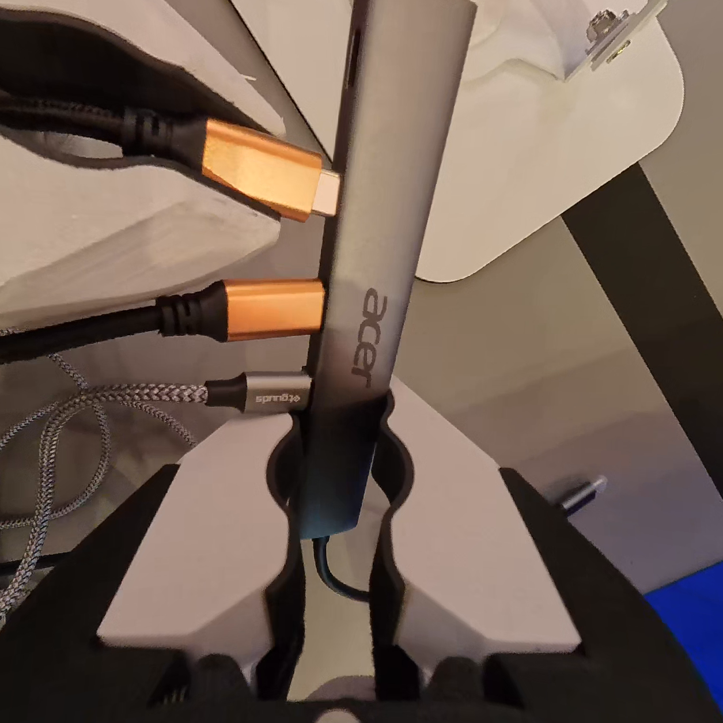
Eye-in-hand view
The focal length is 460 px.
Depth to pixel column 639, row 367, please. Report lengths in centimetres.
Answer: 24.7 cm
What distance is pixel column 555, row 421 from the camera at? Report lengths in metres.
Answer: 0.238 m
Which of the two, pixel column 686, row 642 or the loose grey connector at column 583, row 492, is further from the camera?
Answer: The loose grey connector at column 583, row 492
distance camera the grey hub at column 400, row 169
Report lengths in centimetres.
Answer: 9.7 cm
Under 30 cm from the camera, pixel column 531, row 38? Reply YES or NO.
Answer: YES
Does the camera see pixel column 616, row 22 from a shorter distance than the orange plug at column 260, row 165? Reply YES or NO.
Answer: NO
